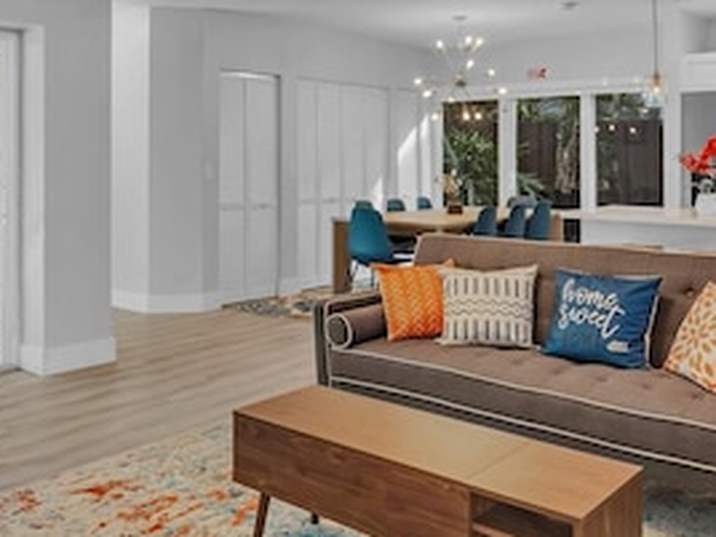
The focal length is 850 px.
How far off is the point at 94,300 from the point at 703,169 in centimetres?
388

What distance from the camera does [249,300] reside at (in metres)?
7.68

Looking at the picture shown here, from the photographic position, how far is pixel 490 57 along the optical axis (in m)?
9.27

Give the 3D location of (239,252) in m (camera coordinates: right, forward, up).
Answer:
(-1.09, 7.65, 0.16)

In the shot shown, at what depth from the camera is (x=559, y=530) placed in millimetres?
2355

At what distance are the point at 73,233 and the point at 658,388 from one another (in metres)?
3.37

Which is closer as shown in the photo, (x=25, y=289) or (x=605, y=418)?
(x=605, y=418)

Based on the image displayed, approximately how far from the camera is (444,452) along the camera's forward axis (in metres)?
2.54

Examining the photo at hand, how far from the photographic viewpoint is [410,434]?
268 cm

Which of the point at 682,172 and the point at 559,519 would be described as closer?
the point at 559,519

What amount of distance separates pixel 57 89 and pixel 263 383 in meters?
2.12

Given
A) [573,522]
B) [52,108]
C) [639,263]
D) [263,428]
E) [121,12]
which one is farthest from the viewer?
[121,12]

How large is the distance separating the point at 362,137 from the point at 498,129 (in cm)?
153

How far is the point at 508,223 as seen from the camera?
6.84 meters

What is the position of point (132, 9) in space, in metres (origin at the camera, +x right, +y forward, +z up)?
(-1.91, 6.82, 2.19)

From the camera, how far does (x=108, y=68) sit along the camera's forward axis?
16.8ft

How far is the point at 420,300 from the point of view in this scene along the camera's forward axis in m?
3.97

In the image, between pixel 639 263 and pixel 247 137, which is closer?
pixel 639 263

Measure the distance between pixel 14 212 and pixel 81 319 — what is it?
0.77 meters

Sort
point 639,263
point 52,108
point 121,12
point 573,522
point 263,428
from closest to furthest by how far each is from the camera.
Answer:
point 573,522, point 263,428, point 639,263, point 52,108, point 121,12

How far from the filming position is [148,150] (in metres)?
6.97

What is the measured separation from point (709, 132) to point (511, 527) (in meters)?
6.23

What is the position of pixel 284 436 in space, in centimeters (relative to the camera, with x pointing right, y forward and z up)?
(-24, 270, -51)
